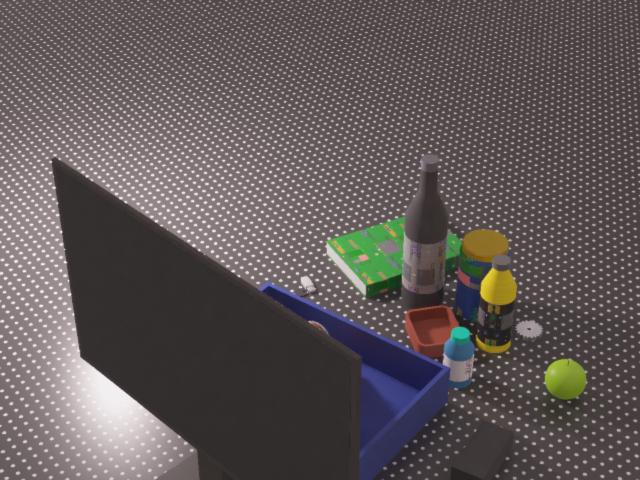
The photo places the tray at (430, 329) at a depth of 2.3 m.
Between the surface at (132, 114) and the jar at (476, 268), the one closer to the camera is the jar at (476, 268).
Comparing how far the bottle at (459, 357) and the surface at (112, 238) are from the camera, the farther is the bottle at (459, 357).
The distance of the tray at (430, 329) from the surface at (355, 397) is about 0.8 m.
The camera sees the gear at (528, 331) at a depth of 2.3 m.
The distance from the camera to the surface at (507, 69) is 3.0 m.
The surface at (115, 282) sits 1.8 m from the camera.
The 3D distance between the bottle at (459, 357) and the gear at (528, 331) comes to 0.2 m.
